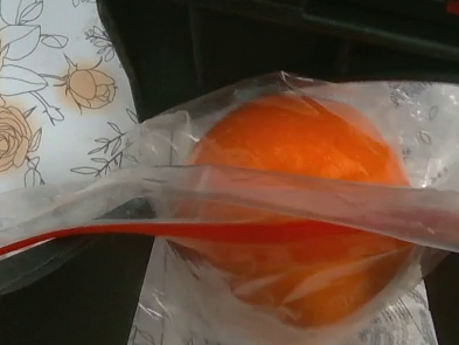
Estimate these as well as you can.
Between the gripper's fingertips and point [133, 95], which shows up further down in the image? The gripper's fingertips
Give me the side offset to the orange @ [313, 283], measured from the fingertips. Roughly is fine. Right: 1 centimeter
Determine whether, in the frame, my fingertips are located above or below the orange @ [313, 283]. Above
